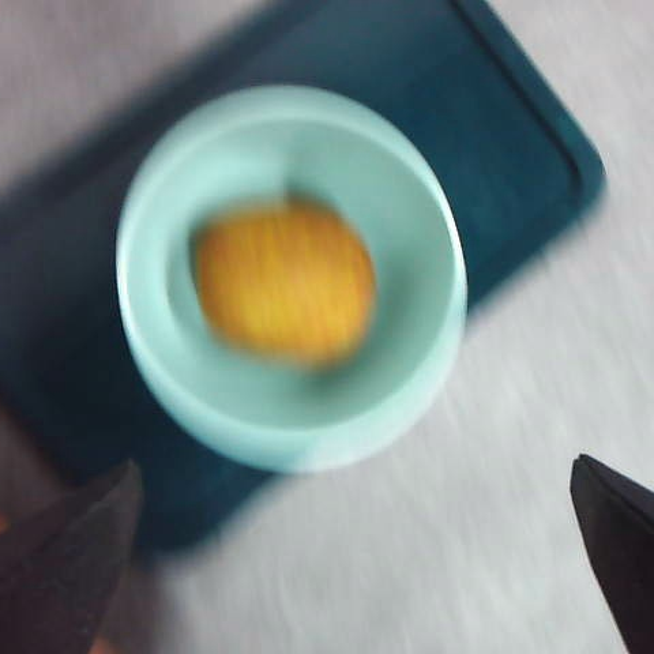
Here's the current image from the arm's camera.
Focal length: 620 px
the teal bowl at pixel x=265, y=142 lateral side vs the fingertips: left
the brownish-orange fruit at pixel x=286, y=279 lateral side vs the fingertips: left
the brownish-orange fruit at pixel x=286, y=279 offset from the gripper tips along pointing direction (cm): 11.3
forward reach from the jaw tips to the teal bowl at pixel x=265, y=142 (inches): 5.7
